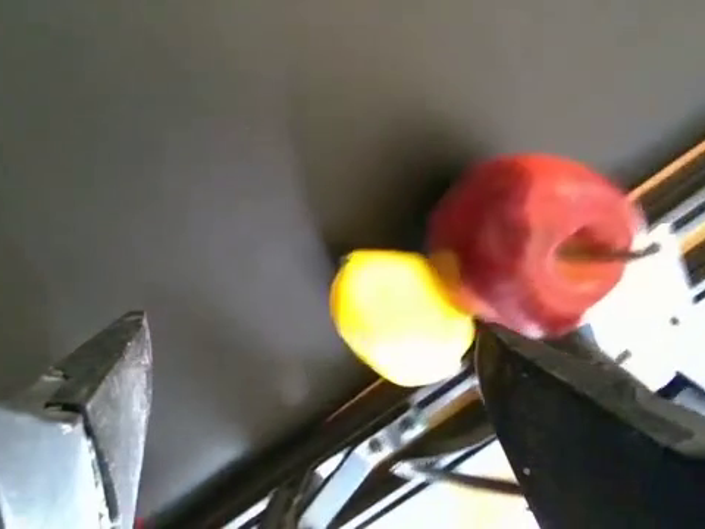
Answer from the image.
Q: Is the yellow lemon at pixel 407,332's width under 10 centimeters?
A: yes
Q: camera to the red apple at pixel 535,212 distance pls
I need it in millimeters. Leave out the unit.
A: 169
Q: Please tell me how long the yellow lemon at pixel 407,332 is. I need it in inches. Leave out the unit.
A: 2.6
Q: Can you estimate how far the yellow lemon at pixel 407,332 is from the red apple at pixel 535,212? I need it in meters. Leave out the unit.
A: 0.066
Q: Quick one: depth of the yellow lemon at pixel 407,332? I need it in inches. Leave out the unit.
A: 7.7
